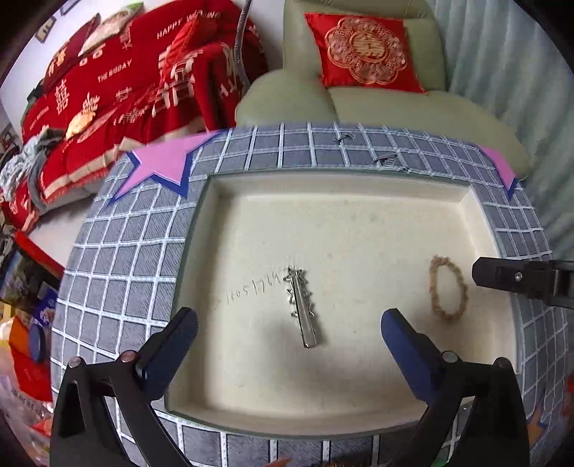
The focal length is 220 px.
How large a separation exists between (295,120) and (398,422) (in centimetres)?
52.0

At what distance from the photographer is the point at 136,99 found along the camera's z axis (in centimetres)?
67.4

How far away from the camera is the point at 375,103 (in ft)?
1.756

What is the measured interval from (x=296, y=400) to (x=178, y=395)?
87 mm

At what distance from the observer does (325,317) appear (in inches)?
6.39

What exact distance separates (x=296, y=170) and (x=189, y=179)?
0.142 metres

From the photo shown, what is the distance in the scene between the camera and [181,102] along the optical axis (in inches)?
20.85

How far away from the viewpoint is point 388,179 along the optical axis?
0.195 meters

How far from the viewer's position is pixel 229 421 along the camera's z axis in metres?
0.114

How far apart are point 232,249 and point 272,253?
0.122 feet

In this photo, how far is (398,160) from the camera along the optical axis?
248 mm

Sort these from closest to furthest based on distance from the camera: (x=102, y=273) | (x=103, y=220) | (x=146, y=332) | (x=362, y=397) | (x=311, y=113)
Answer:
1. (x=362, y=397)
2. (x=146, y=332)
3. (x=102, y=273)
4. (x=103, y=220)
5. (x=311, y=113)

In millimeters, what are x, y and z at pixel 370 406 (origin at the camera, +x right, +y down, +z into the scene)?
(60, 120, 126)

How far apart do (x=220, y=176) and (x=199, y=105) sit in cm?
56.4

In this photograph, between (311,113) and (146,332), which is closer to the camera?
(146,332)

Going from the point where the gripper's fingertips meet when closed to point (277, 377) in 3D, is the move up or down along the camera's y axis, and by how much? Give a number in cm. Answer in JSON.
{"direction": "down", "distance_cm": 6.2}

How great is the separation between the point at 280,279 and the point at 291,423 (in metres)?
0.117

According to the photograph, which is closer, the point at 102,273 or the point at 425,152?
the point at 102,273

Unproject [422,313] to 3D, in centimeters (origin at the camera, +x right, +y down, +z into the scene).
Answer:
(11.2, 5.7, 15.6)

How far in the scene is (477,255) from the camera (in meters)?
0.176

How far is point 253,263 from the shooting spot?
18.7 centimetres

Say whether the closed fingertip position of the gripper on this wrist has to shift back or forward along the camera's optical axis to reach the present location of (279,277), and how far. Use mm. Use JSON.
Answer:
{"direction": "forward", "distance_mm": 49}

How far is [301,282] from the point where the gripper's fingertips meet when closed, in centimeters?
4.8

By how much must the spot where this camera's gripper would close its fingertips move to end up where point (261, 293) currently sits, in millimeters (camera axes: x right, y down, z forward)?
(-22, 3, 44)

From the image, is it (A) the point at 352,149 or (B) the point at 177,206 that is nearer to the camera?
(B) the point at 177,206

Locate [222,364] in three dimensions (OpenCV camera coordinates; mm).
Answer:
(-51, 91, 148)

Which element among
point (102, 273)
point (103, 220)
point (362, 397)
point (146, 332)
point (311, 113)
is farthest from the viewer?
point (311, 113)
